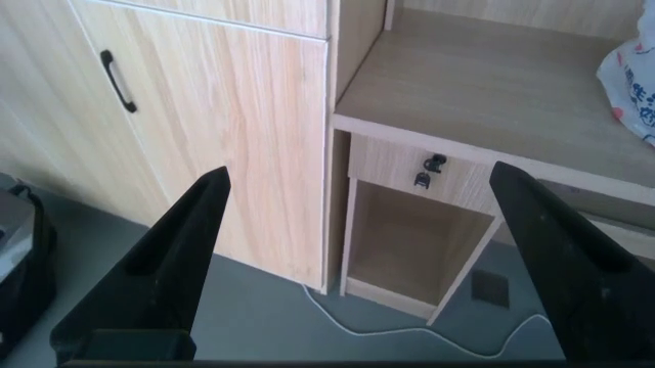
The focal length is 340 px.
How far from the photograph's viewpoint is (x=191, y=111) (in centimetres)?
57.8

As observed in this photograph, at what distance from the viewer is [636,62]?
45.0cm

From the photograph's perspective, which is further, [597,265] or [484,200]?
[484,200]

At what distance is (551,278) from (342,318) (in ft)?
2.913

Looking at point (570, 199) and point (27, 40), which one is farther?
point (27, 40)

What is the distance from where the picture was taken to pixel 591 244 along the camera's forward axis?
0.086 m

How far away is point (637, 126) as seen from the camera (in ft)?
1.530

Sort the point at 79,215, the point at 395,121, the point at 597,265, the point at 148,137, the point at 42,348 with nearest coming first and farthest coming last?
the point at 597,265 → the point at 395,121 → the point at 148,137 → the point at 42,348 → the point at 79,215

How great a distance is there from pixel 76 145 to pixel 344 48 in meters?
0.716

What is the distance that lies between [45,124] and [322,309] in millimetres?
817

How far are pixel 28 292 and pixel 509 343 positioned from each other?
4.226 feet

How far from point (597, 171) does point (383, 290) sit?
0.571m

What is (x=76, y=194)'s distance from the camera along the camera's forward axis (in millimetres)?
1033

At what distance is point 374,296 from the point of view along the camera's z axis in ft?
3.039

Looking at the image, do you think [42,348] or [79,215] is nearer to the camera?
[42,348]

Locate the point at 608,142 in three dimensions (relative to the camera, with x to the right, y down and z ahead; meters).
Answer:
(0.391, -0.070, 0.459)

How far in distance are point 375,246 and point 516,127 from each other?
1.778ft

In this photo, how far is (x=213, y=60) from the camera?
487 millimetres

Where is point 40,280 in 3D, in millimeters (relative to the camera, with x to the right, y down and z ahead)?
(-787, 243, 944)

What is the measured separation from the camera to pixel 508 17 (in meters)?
0.680

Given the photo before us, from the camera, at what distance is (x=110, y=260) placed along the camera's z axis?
3.312 ft

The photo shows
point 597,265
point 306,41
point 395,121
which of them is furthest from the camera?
point 395,121

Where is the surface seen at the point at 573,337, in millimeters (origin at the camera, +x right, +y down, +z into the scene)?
(63, 36, 84)
